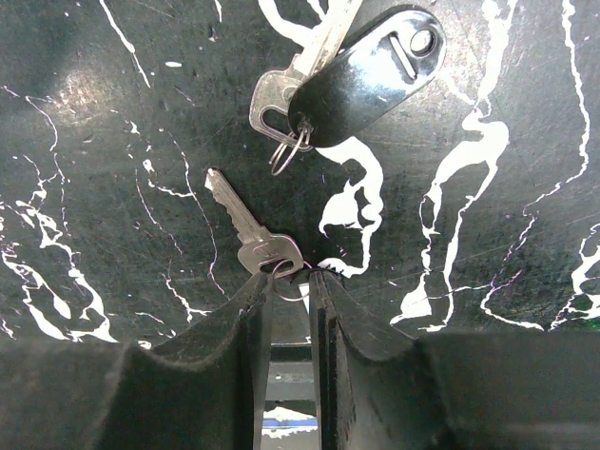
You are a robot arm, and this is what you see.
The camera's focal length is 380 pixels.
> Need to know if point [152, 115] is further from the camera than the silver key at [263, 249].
no
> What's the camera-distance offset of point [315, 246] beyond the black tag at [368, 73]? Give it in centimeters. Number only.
4
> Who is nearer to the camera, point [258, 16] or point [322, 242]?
point [258, 16]
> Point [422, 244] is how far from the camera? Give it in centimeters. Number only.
14
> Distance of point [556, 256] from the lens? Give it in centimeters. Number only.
15
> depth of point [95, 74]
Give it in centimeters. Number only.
11
